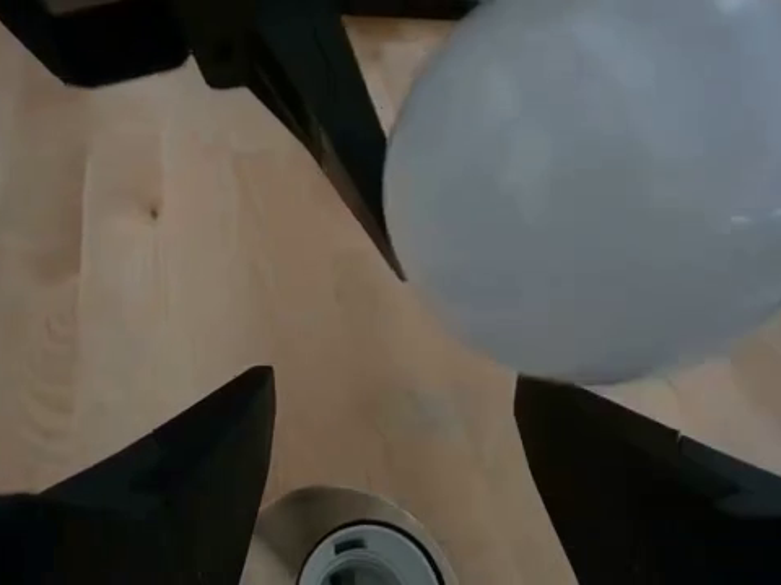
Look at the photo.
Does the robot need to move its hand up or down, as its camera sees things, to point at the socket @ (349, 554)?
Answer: Down.
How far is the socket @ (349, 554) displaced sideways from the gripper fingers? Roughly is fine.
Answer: Left: 0.01 m.
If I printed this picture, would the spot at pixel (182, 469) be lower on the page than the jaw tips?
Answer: Yes.
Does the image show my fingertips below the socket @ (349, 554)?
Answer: No.
